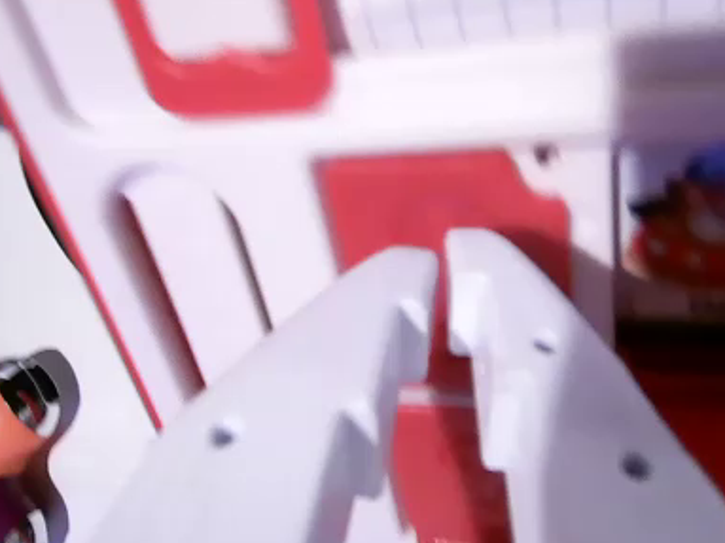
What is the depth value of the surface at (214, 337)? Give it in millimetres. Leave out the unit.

101

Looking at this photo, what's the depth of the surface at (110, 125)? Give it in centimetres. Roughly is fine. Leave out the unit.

8

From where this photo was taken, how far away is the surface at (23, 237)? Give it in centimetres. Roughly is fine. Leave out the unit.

22

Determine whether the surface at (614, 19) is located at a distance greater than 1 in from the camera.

yes

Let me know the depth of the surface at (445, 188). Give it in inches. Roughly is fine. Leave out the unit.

3

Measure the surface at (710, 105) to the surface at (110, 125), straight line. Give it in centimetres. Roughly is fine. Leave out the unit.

7

